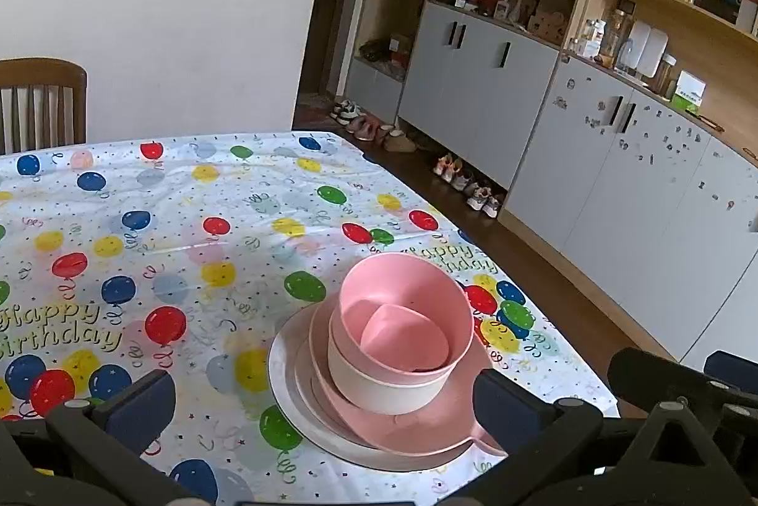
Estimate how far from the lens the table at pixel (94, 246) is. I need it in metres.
0.516
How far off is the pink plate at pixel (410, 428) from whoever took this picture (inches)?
14.5
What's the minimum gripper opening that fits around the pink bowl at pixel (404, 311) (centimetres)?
11.2
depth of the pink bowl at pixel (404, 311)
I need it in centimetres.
39.4
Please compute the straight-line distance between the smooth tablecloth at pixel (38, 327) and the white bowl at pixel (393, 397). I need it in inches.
13.7
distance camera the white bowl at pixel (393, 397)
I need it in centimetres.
35.3
